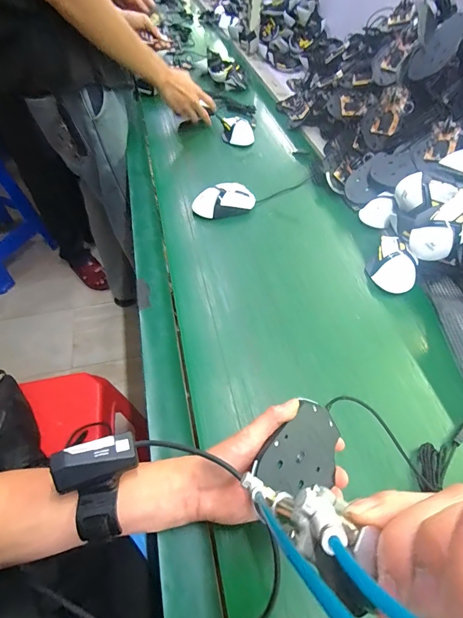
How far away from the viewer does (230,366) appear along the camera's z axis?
1.532ft

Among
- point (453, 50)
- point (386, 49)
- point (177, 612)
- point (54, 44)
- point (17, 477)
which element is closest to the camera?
point (177, 612)

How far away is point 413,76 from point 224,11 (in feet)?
4.748

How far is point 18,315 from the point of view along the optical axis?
5.124 feet

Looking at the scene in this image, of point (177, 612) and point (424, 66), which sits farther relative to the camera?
point (424, 66)

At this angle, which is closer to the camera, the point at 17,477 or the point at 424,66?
the point at 17,477

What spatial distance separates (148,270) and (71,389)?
37.9 cm

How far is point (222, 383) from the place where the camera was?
449 millimetres

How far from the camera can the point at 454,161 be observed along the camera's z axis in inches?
22.17

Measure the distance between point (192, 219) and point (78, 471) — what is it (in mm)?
489

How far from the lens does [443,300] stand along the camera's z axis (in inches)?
21.23

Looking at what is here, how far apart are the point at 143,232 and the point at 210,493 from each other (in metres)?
0.460

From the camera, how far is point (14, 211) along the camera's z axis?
203.0cm

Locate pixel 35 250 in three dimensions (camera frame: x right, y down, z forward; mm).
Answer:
(-1006, -300, 1706)

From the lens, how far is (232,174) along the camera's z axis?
2.708 ft

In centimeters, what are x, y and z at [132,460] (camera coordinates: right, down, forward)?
(-9.1, 13.8, 30.4)

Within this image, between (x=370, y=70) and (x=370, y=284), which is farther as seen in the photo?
(x=370, y=70)

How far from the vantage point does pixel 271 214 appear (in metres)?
0.688

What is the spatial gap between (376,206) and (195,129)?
0.559 metres

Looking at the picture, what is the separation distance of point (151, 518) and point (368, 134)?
785 millimetres

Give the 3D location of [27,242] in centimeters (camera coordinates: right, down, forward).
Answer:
(-105.2, -34.4, 171.6)

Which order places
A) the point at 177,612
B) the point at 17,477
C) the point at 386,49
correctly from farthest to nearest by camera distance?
1. the point at 386,49
2. the point at 17,477
3. the point at 177,612

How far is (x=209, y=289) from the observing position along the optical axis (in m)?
0.539
